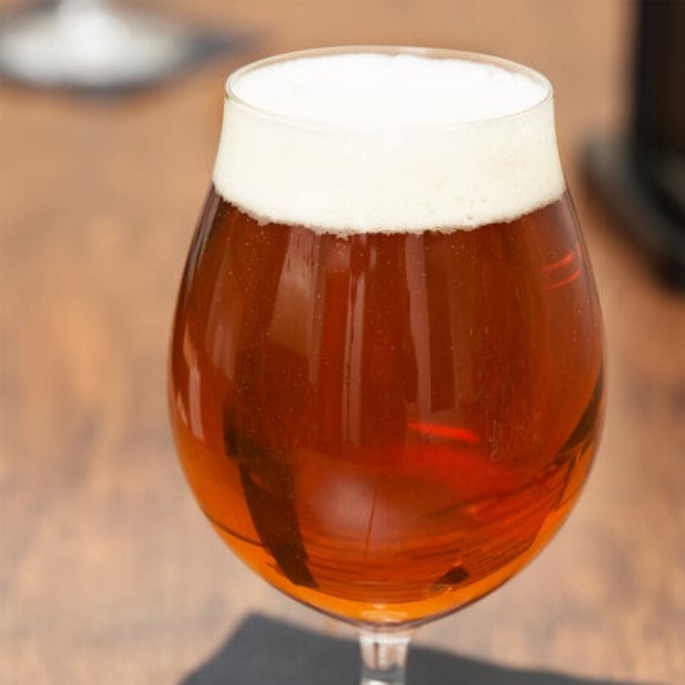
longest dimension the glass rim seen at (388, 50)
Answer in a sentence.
Measured along its longest side, the glass rim seen at (388, 50) is about 6.4 cm.
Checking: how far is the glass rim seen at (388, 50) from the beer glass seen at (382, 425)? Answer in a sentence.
Taking depth into account, the glass rim seen at (388, 50) and the beer glass seen at (382, 425) are 9.6 cm apart.
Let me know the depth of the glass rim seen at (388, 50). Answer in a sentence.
The camera sees the glass rim seen at (388, 50) at a depth of 58.6 cm.
